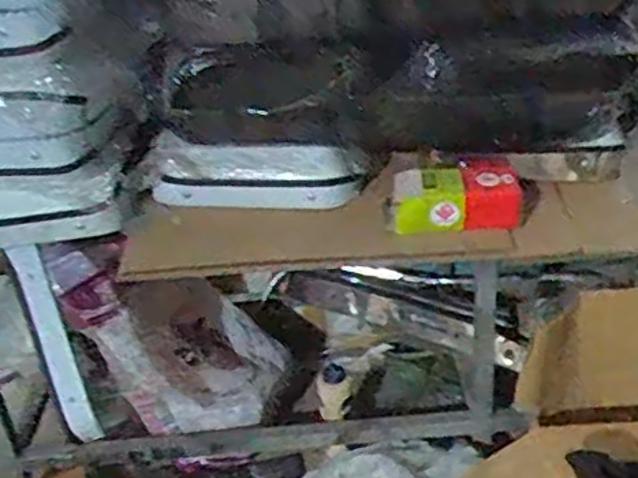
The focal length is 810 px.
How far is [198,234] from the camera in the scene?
1.07m

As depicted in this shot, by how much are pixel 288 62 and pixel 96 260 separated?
500 mm

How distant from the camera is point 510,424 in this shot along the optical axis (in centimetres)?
144.4

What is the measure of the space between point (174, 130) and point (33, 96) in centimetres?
18.6

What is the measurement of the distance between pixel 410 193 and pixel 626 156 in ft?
1.02

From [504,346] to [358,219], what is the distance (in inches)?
21.53

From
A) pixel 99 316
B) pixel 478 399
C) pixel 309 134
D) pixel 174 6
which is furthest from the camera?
pixel 478 399

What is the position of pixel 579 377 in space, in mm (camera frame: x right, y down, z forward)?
(409, 217, 1253)

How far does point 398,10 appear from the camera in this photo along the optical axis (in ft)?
3.44

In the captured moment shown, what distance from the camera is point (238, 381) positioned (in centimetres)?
148.6

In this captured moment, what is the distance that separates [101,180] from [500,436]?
0.83 metres

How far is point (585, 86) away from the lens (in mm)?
1041

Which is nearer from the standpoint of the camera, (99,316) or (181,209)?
(181,209)

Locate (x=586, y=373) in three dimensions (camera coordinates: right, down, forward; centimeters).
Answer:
(42.0, 21.1, 125.4)

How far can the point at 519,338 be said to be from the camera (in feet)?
4.70

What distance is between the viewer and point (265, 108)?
1.05m

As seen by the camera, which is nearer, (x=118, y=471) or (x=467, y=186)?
(x=467, y=186)

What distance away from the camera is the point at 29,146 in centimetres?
104.0

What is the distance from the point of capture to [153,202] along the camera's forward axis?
112.8 centimetres

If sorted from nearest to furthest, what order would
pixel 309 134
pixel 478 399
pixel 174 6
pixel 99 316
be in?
pixel 174 6 < pixel 309 134 < pixel 99 316 < pixel 478 399

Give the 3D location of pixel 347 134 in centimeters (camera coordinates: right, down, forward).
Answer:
(3.7, -13.6, 105.5)

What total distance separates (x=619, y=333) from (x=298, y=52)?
66.4cm
